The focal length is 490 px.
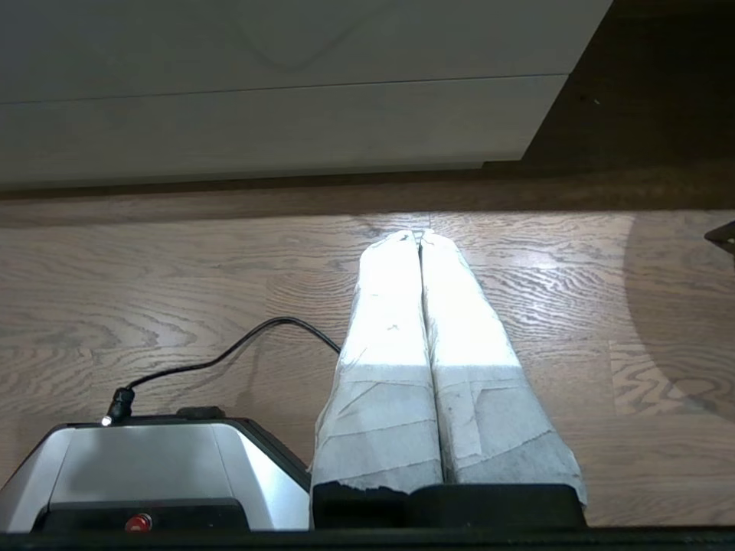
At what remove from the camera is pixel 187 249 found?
3.057 feet

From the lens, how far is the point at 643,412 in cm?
82.3

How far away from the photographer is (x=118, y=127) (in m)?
0.687

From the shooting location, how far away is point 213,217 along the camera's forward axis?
3.086ft

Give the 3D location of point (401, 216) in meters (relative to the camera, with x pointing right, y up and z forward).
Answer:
(0.062, 0.109, 0.915)

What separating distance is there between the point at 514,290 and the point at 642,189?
0.307 m

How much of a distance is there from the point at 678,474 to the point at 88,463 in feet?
2.929

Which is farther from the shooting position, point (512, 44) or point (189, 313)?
point (189, 313)

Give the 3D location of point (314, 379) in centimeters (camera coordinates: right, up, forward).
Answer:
(-9.4, -18.3, 87.0)

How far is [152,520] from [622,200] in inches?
35.49

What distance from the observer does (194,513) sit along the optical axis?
0.605 m

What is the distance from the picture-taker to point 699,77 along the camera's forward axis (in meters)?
0.930

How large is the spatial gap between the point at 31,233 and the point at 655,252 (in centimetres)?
117.4

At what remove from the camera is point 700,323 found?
33.24 inches

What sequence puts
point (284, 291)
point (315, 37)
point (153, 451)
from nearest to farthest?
1. point (315, 37)
2. point (153, 451)
3. point (284, 291)

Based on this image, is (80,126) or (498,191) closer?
(80,126)

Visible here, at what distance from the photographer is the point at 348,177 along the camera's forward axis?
0.937 meters

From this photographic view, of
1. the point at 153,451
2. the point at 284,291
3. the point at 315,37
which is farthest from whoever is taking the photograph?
the point at 284,291

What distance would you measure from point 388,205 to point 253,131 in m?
0.305

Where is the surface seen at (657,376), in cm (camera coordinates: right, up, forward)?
(49.7, -17.4, 83.2)

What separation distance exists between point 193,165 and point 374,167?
305 mm

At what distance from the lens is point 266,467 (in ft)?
1.991

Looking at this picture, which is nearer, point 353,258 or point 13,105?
point 13,105
